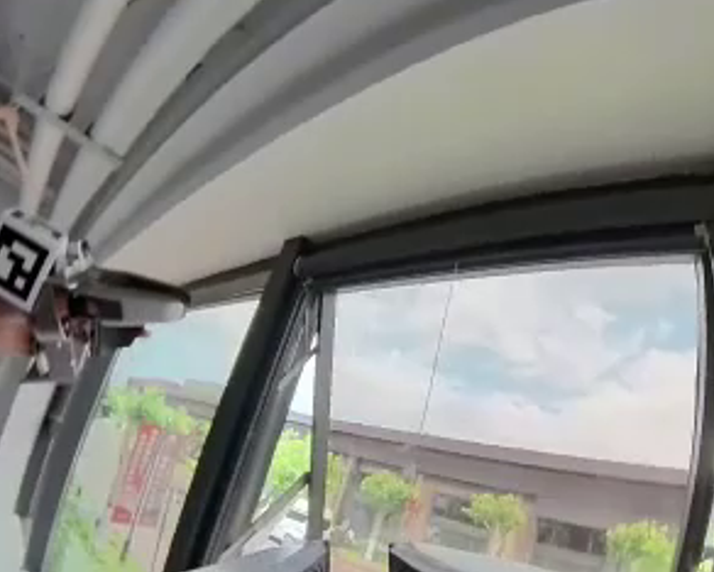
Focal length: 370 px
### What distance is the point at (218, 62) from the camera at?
I'd estimate 28.6 inches.

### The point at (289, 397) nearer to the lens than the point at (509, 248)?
Nope.

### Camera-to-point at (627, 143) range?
Estimated at 16.6 inches.

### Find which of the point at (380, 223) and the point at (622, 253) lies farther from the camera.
The point at (380, 223), I'd say.

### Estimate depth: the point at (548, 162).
It's about 19.6 inches away.

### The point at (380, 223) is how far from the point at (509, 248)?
Around 10.8 inches, point to point.

